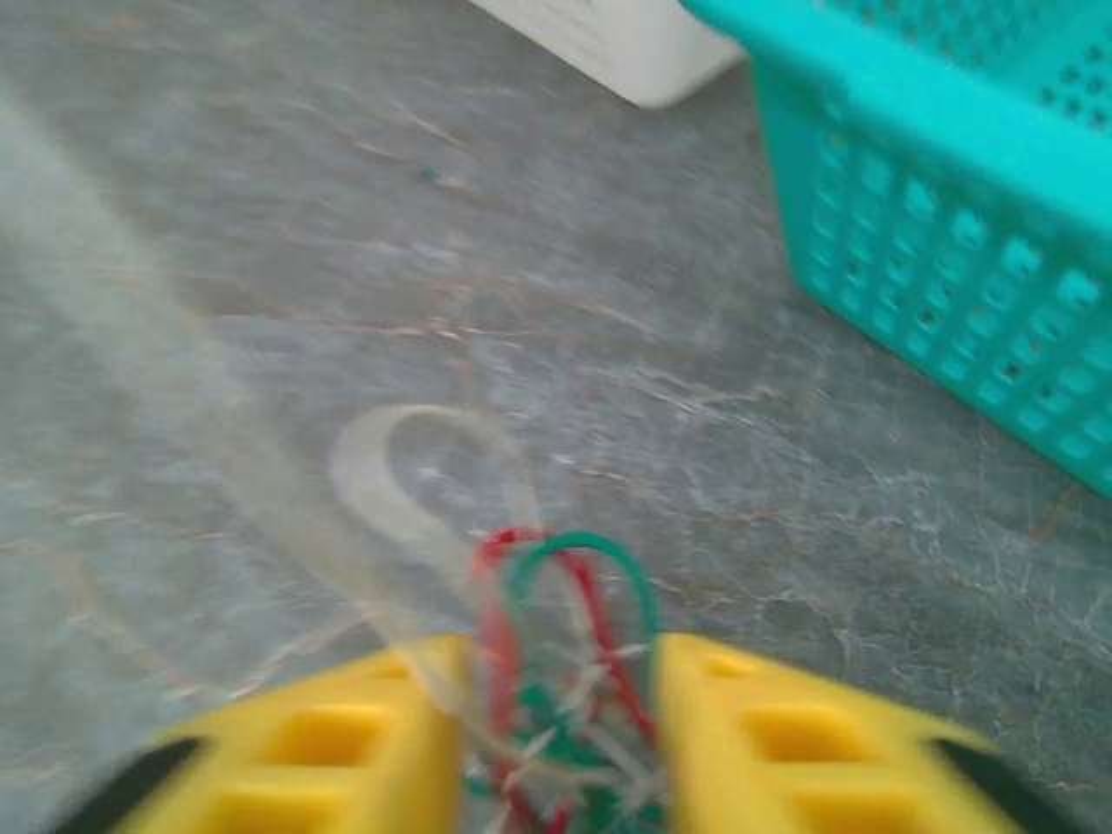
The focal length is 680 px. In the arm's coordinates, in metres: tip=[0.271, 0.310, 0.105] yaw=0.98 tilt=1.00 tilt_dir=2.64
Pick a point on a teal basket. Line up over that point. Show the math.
Teal basket: pixel (940, 129)
Where the gripper would land: (608, 723)
Gap right in the image ≈ 0.059 m
Gap up in the image ≈ 0.068 m
Image right, in the arm's axes = (cos(yaw), sin(yaw)) = (cos(0.98), sin(0.98)) = (0.557, 0.830)
Image up, in the arm's axes = (-sin(yaw), cos(yaw)) = (-0.830, 0.557)
Move = gap right × image right + gap up × image up = 0.059 × (0.557, 0.830) + 0.068 × (-0.830, 0.557) = (-0.024, 0.087) m
Target = tip + move = (0.271, 0.310) + (-0.024, 0.087) = (0.247, 0.397) m
Length of the move = √((-0.024)² + 0.087²) = 0.090 m
Already lined up (within 0.02 m)? 0.090 ≥ 0.02, so no
